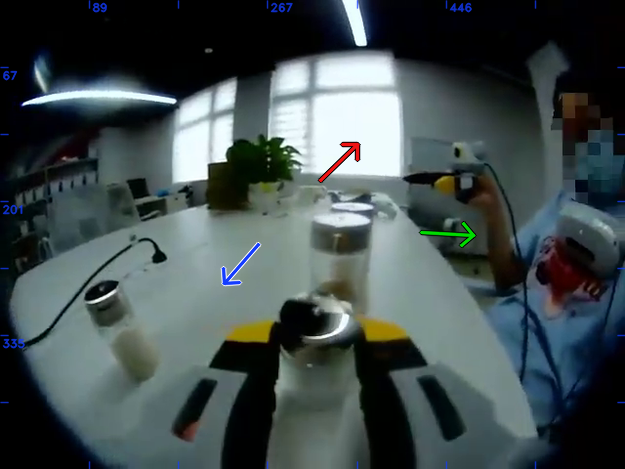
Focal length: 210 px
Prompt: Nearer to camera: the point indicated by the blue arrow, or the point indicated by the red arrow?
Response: The point indicated by the blue arrow sits closer.

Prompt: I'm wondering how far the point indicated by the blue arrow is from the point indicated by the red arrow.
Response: Just about 235.4 centimeters.

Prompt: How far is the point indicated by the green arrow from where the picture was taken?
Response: About 204.9 centimeters.

